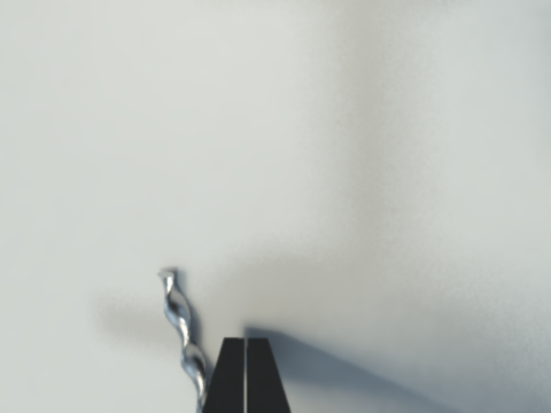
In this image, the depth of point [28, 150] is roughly 13 cm.
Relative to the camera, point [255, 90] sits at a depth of 11 cm.
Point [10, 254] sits 14 cm from the camera.
